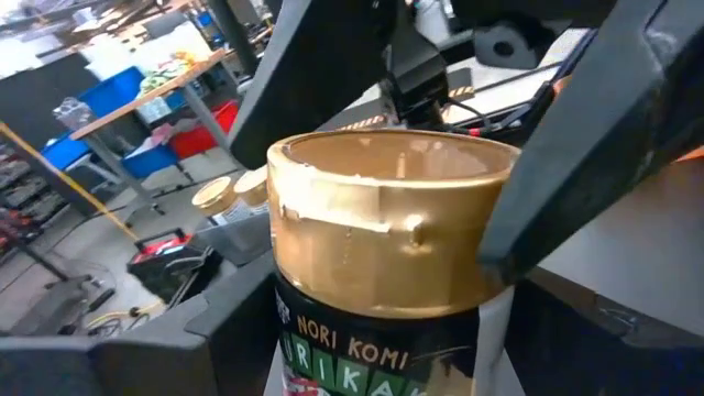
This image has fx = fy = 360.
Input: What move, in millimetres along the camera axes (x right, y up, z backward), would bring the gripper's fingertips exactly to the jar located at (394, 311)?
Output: (-3, -1, 45)
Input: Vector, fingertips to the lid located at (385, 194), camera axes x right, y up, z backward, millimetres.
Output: (-5, 20, 52)
